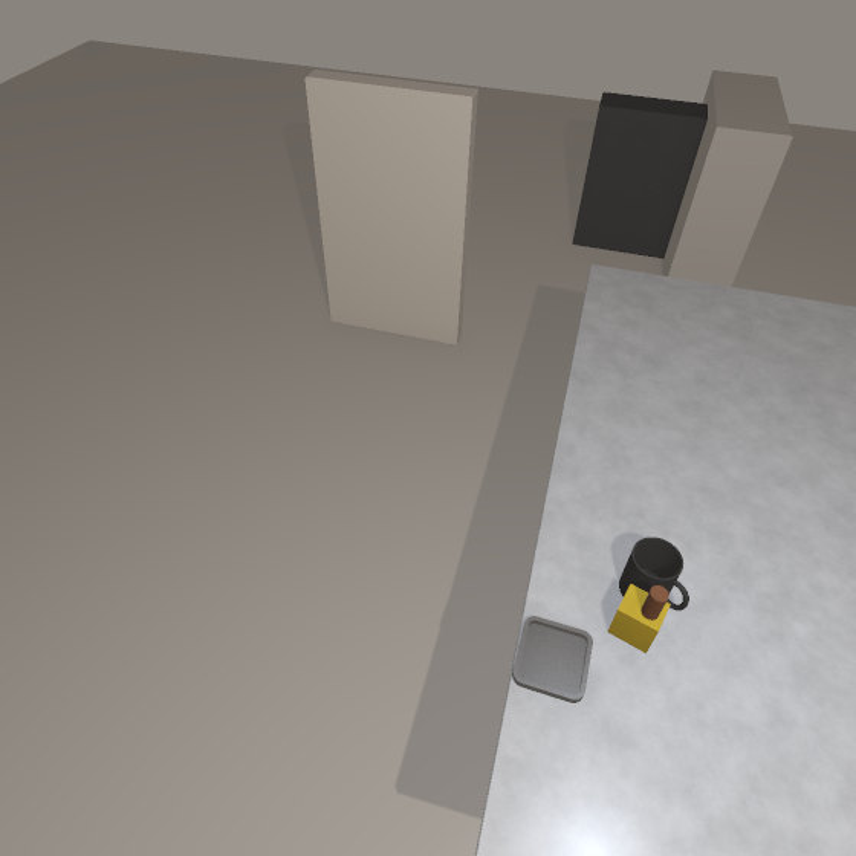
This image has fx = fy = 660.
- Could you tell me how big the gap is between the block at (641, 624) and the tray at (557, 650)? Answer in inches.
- Approximately 1.4 inches.
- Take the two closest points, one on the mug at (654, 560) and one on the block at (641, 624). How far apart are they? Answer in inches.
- Approximately 0.6 inches.
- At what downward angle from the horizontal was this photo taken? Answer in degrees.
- Approximately 46 degrees.
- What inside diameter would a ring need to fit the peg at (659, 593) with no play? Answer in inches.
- Approximately 1.1 inches.
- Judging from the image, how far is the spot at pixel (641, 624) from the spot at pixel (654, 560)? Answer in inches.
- Approximately 6.3 inches.
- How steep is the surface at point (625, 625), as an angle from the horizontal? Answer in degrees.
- Approximately 90 degrees.
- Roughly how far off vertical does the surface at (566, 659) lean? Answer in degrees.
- Approximately 90 degrees.
